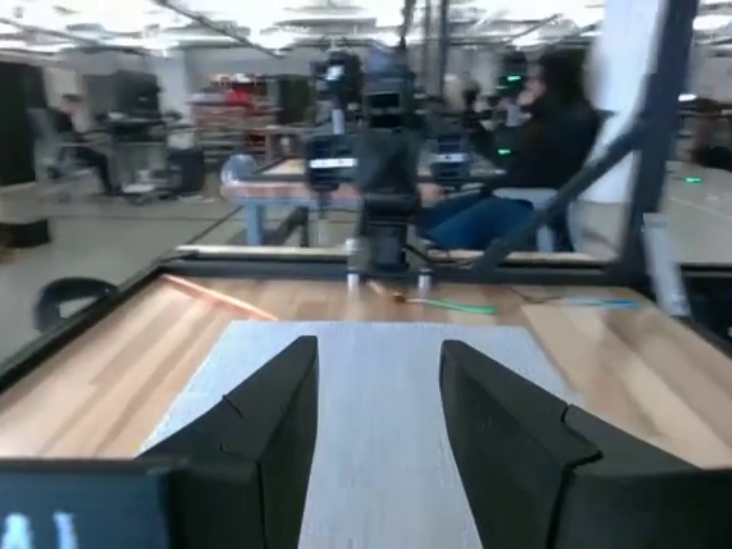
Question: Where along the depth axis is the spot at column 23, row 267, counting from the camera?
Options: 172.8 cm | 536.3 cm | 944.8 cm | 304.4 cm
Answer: 304.4 cm

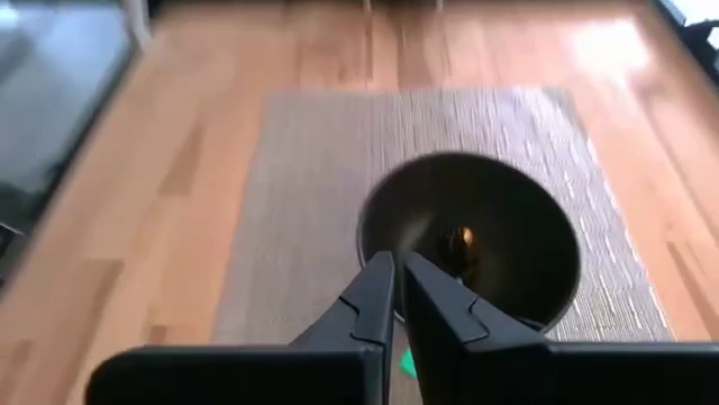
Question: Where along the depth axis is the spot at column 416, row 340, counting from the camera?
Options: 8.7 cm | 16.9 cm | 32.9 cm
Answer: 8.7 cm

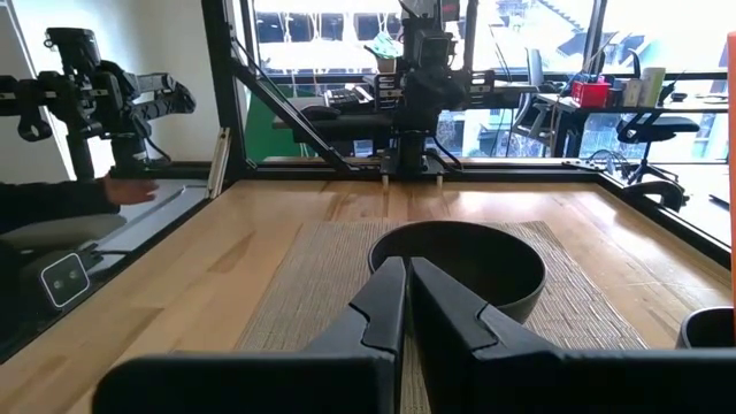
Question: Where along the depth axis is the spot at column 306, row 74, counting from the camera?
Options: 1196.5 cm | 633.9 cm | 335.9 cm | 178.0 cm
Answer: 335.9 cm

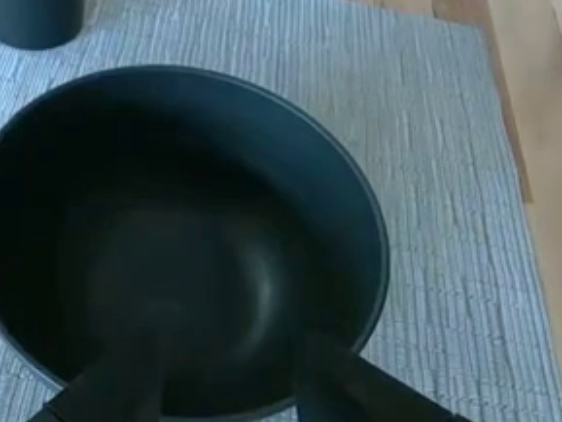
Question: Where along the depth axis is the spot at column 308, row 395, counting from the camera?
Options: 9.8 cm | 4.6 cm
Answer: 9.8 cm

